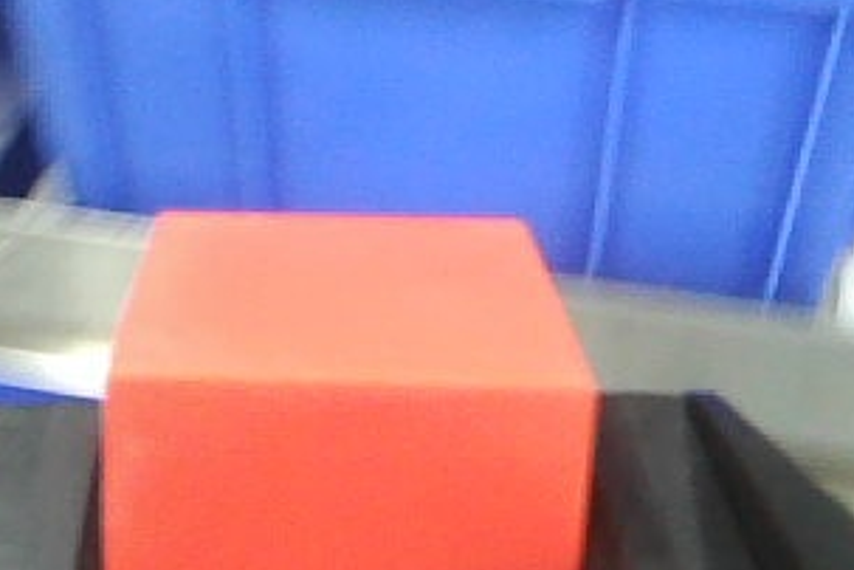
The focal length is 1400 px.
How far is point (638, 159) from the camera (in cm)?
51.7
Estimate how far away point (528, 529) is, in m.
0.10
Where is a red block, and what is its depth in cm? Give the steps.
Pixel: (350, 419)
Edge pixels: (105, 497), (584, 510)
Size in the image = √((584 − 105)² + (510 − 497)²) = 479 px
Actual size ≈ 3.6 cm
Distance from the camera = focal length × actual size ÷ size in the image = 1400 × 3.6 ÷ 479 = 10.5 cm
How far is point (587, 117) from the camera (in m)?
0.51
